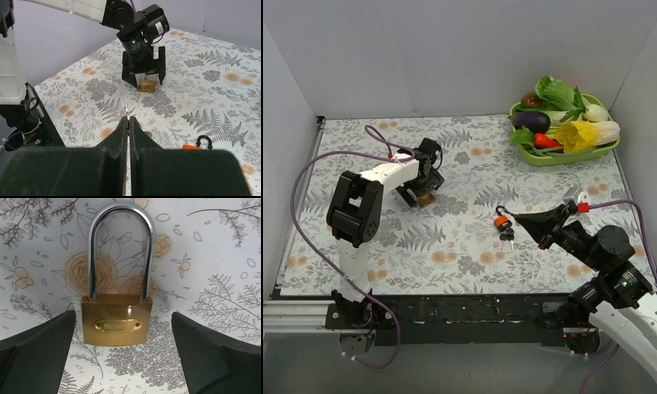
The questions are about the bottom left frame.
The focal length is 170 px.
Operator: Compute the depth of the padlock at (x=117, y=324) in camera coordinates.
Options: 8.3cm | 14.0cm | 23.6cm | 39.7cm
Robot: 14.0cm
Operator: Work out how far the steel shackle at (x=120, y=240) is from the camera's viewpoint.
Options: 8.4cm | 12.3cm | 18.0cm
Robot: 12.3cm
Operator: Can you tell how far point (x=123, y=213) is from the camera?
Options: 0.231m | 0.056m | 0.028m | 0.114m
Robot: 0.114m
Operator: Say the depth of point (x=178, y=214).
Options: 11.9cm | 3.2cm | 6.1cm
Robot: 11.9cm
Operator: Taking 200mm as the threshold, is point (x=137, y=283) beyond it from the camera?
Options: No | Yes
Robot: No
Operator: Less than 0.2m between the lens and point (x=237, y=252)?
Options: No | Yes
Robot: Yes
